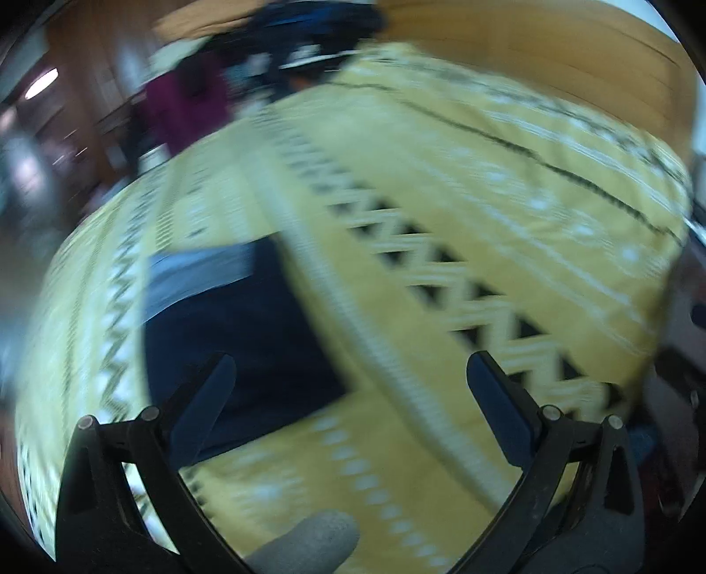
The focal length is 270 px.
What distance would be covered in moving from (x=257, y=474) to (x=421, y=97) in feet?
2.663

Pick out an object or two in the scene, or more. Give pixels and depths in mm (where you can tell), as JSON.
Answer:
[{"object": "folded dark navy garment", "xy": [233, 335], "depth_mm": 270}, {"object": "wooden headboard", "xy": [551, 58]}, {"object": "maroon garment", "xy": [185, 105], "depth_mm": 893}, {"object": "yellow patterned bedspread", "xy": [441, 230], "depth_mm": 378}]

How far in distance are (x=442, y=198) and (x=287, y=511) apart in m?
0.470

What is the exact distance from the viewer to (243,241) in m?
0.416

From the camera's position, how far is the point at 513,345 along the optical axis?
0.245 metres

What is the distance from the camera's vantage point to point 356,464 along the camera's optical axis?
187 millimetres

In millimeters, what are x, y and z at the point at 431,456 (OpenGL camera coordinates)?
(67, -141, -182)

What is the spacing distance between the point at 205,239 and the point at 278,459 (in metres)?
0.394

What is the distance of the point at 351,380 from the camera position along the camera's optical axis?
24.7cm

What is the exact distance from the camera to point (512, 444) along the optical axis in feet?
0.203

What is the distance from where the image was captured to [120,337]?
1.023ft

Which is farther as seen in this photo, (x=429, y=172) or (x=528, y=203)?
(x=429, y=172)

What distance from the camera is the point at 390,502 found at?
0.528ft

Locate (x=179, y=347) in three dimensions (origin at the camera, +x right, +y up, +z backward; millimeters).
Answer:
(-200, -74, -268)

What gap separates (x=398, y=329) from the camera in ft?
0.941

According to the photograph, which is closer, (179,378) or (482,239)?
(179,378)

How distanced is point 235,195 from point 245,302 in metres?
0.326

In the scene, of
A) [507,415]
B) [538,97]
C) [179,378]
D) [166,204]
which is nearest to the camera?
[507,415]
